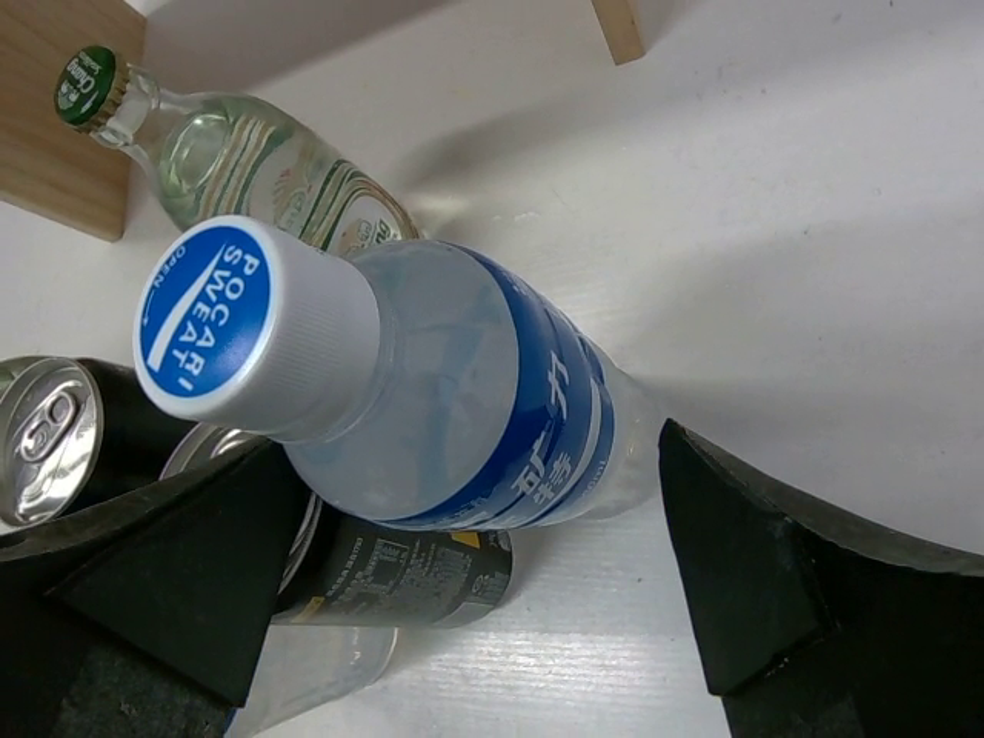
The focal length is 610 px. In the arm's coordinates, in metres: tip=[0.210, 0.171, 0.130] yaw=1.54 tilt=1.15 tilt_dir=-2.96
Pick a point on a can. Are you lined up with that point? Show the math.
Can: pixel (385, 569)
Spot straight below the gripper: (483, 440)
Error right in the picture ≈ -0.039 m
Error up in the picture ≈ -0.034 m
Picture right, in the arm's axes = (cos(yaw), sin(yaw)) = (cos(1.54), sin(1.54)) = (0.031, 1.000)
Picture up, in the arm's axes = (-sin(yaw), cos(yaw)) = (-1.000, 0.031)
Move = error right × picture right + error up × picture up = -0.039 × (0.031, 1.000) + (-0.034) × (-1.000, 0.031) = (0.033, -0.040) m
Target = tip + move = (0.210, 0.171) + (0.033, -0.040) = (0.243, 0.131) m
Length of the move = √(0.033² + (-0.040)²) = 0.052 m
Lined up (within 0.02 m)? 0.052 ≥ 0.02, so no
